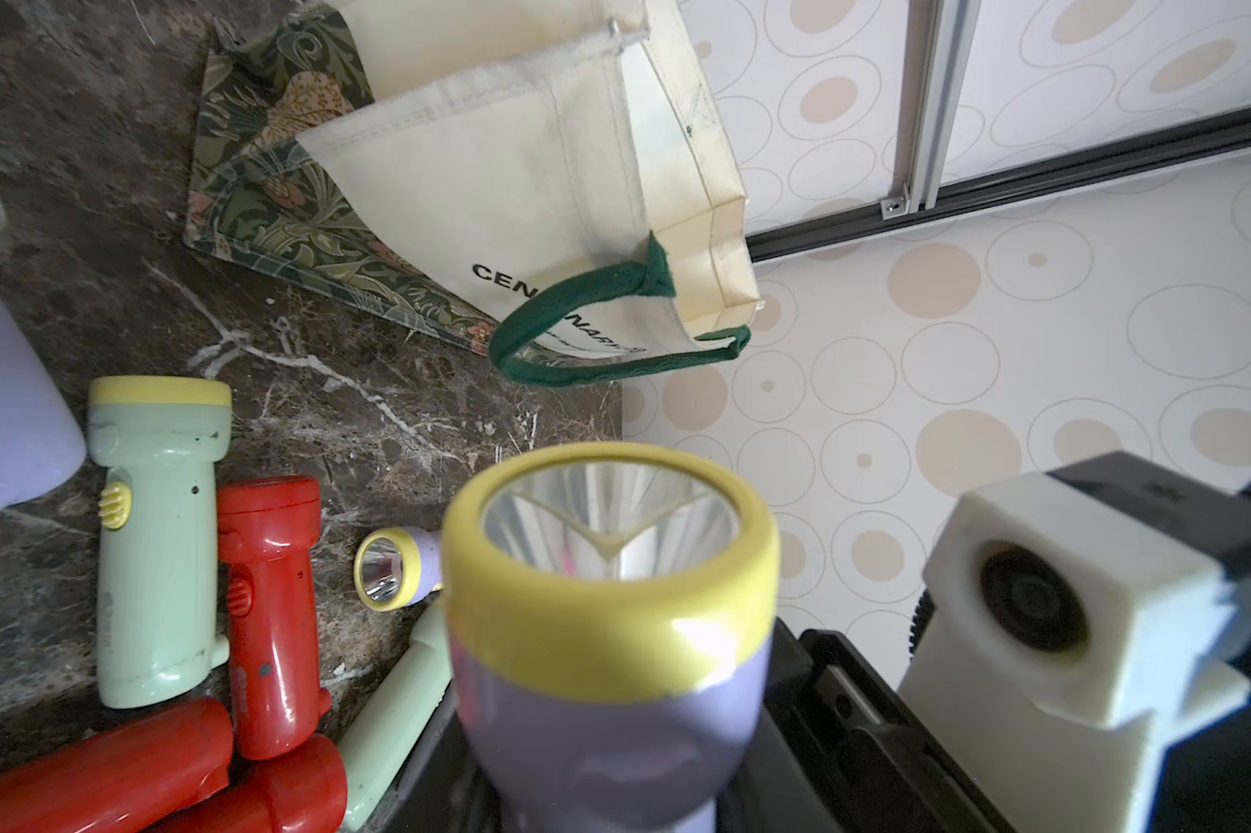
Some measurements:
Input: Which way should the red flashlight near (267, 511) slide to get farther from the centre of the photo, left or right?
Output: left
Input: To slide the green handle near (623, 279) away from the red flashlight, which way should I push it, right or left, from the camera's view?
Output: right
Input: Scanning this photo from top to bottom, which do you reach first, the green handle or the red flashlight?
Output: the green handle
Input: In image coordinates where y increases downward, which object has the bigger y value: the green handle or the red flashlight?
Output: the red flashlight
